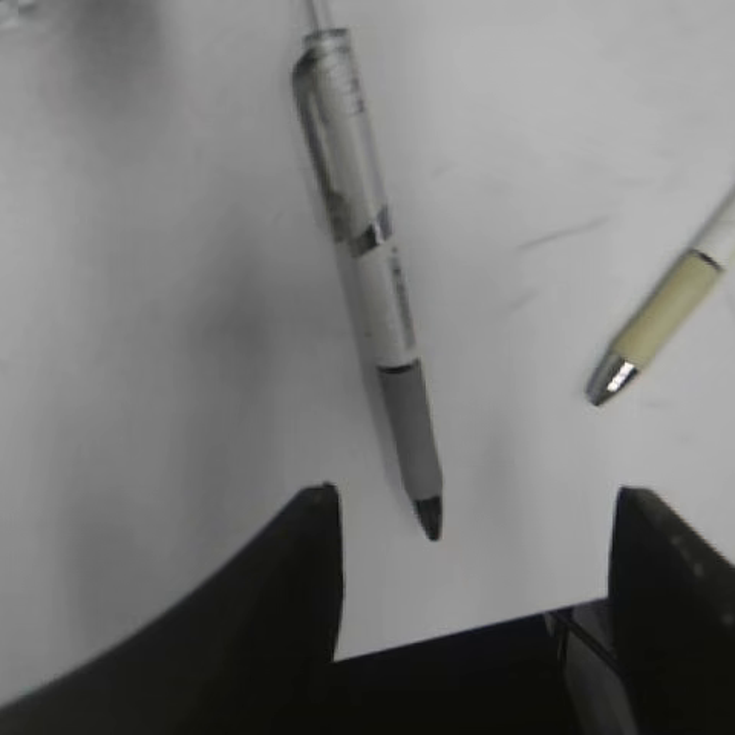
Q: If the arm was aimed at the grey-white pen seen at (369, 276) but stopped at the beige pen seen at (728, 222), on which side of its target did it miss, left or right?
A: right
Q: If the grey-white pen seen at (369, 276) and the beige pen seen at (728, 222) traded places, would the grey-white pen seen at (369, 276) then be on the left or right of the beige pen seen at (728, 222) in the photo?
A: right
